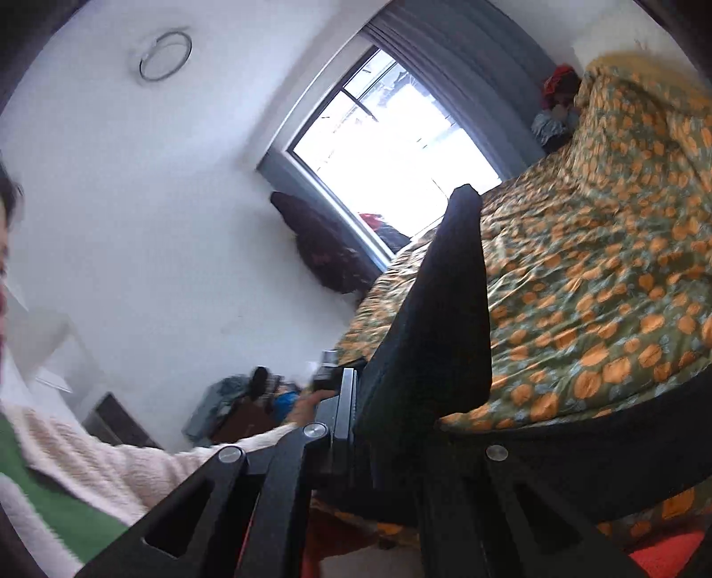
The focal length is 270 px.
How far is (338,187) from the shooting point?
3.241 m

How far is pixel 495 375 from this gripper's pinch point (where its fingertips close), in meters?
0.444

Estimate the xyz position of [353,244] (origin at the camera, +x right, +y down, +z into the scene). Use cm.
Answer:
(-6.9, -69.6, 306.7)

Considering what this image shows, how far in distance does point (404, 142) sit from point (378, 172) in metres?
0.514

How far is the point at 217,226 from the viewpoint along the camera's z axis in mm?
2394

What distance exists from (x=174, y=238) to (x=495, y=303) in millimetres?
2546

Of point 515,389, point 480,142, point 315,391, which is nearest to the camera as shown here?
point 515,389

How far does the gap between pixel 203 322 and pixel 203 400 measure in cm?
66.0

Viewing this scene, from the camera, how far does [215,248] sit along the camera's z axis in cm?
232.0

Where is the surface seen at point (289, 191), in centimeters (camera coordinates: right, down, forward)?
(-85.7, -138.4, 302.9)

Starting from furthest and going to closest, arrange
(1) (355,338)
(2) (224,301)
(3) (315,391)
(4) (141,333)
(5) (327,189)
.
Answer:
(5) (327,189)
(2) (224,301)
(4) (141,333)
(1) (355,338)
(3) (315,391)

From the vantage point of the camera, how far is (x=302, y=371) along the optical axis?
2484 millimetres

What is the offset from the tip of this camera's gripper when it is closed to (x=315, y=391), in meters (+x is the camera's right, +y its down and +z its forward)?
(-0.090, 0.136, 0.400)

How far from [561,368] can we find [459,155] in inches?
102.03

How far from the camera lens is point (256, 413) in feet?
5.349

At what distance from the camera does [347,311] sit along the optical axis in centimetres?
316.9

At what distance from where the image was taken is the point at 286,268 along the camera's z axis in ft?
9.174

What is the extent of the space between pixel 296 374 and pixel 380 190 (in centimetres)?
227.6

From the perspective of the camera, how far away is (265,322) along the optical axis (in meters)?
2.433

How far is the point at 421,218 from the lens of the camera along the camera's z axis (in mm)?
3171

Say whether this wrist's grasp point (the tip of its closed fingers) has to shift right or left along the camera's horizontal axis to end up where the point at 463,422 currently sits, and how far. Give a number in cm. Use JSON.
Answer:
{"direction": "right", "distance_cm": 18.2}

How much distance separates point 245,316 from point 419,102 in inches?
104.92

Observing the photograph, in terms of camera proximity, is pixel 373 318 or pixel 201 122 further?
pixel 201 122

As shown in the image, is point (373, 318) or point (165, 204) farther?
point (165, 204)

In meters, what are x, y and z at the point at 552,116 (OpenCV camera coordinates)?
(1.535, -1.512, 1.372)

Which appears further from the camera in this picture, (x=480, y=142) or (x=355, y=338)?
(x=480, y=142)

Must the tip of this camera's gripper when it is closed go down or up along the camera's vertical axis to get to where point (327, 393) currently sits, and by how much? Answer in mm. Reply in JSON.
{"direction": "down", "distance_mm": 136}
